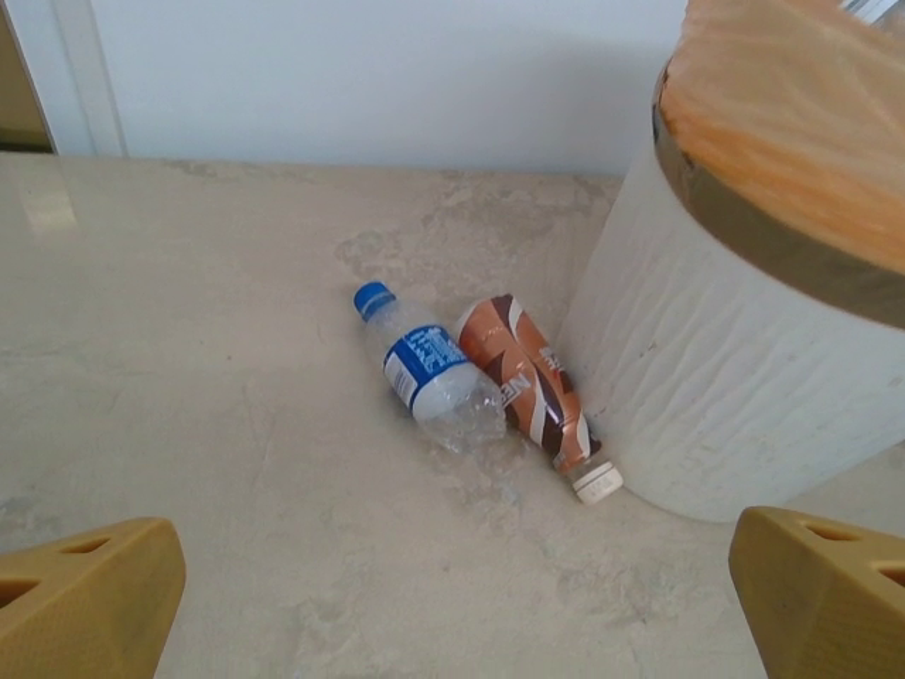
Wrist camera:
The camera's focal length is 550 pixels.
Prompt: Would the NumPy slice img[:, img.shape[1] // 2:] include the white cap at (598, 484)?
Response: yes

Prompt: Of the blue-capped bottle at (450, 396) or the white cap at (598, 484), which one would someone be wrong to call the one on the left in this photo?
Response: the white cap

